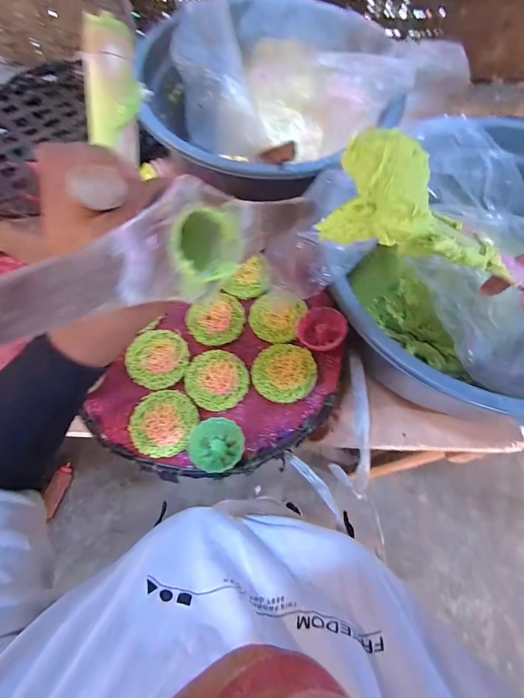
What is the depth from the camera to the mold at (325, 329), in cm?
46.7
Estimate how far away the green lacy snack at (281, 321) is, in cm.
49.1
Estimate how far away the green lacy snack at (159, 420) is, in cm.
43.0
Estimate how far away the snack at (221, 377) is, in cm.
45.7
